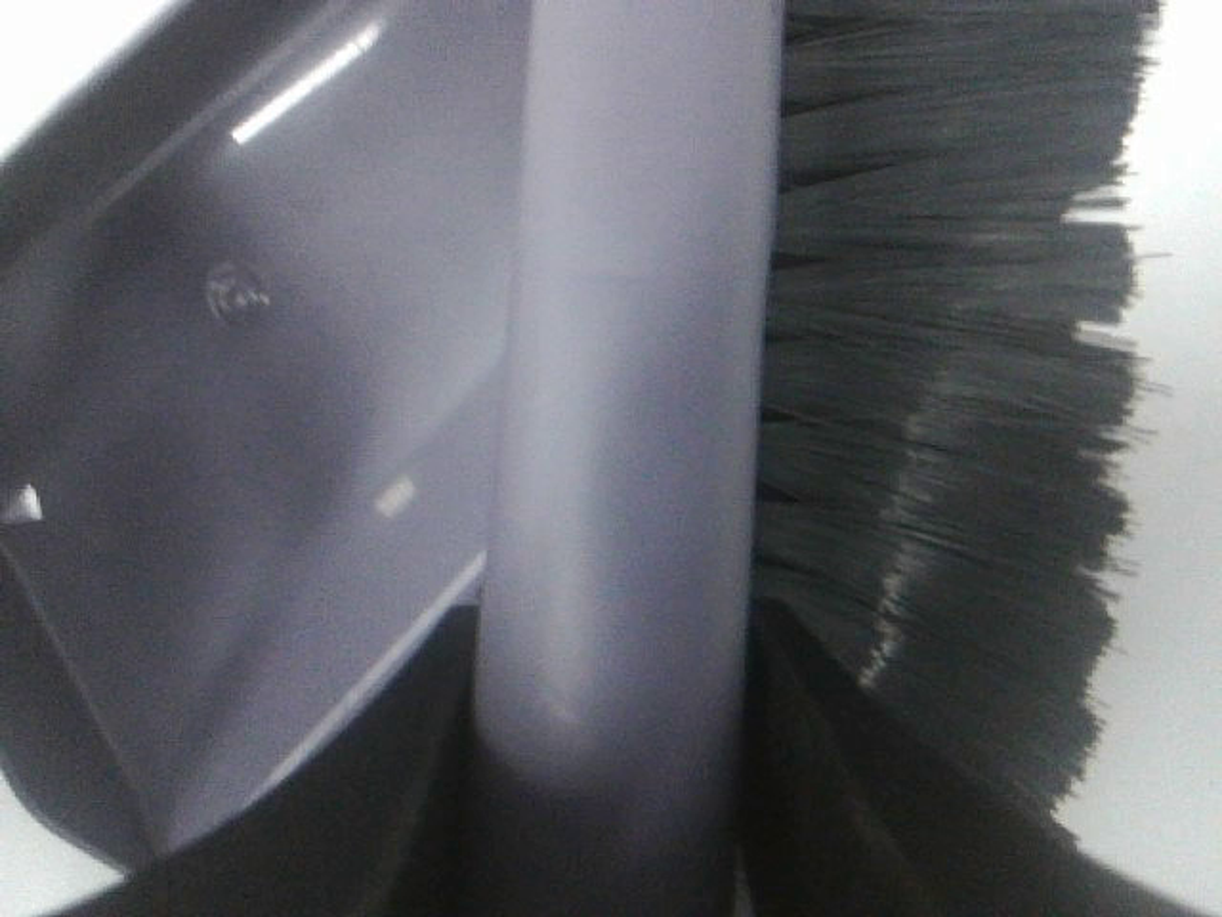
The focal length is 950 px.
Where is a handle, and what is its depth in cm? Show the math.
Pixel: (619, 478)
Opposite edges: (500, 450), (756, 466)
Size in the image = sqrt((756 - 500)**2 + (466 - 450)**2) = 256 px
Real size ~ 2.7 cm
Distance = focal length * real size / size in the image = 950 * 2.7 / 256 = 10.0 cm
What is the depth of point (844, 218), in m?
0.161
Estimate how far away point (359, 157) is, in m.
0.177
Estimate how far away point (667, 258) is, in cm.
9.7
